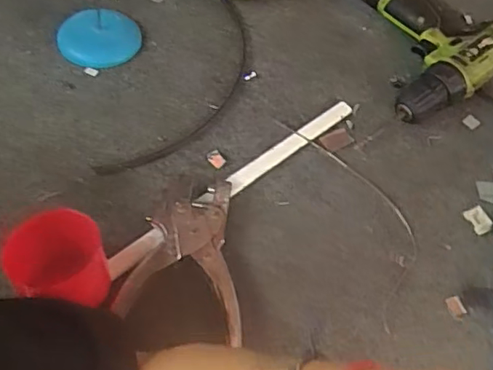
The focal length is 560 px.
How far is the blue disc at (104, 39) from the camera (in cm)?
60.7
